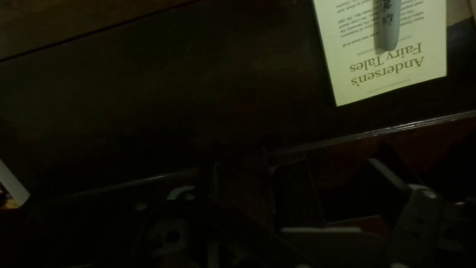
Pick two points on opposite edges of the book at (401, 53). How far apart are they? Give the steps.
True size ≈ 13.6 cm
Edges: (324, 53), (446, 53)
Size in pixels = 446 − 324 = 122 px
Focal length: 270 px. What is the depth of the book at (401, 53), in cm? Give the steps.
Depth = focal length × true size ÷ size in pixels = 270 × 13.6 ÷ 122 = 30.1 cm
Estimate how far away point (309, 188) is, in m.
0.356
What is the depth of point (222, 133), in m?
0.404
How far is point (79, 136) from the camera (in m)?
0.414
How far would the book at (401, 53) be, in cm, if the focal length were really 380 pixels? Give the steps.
Depth = focal length × true size ÷ size in pixels = 380 × 13.6 ÷ 122 = 42.4 cm
